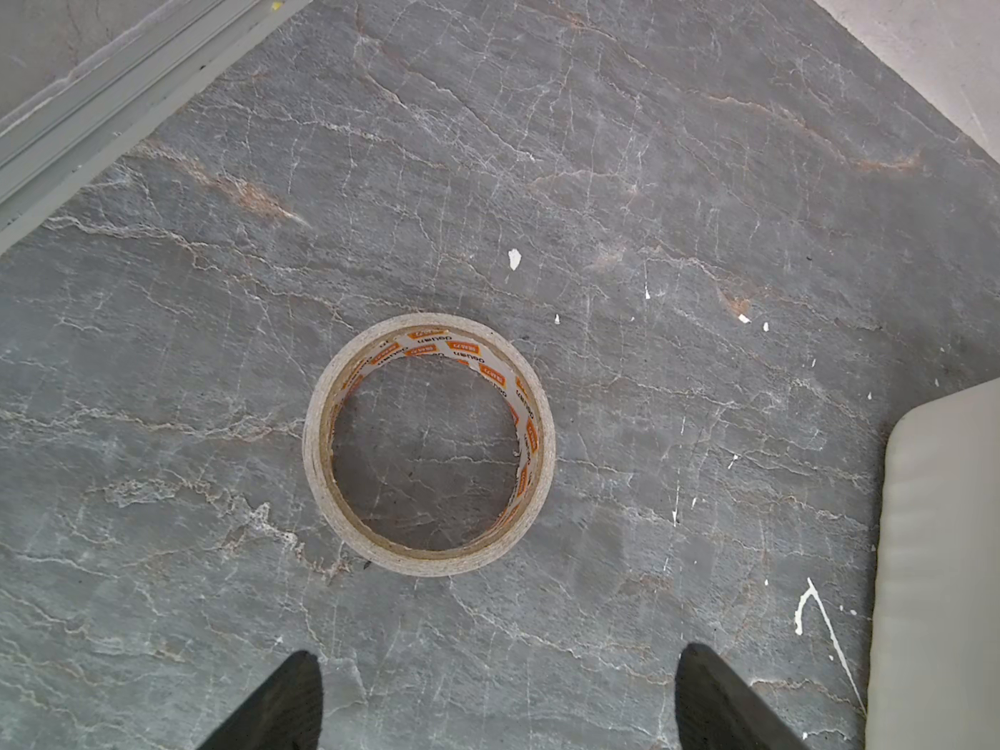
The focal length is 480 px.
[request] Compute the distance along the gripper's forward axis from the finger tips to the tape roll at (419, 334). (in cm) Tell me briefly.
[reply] The tape roll is 12.0 cm ahead.
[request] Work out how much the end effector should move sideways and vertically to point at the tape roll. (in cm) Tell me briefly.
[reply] Jog 3.2 cm to the left and 2.9 cm up.
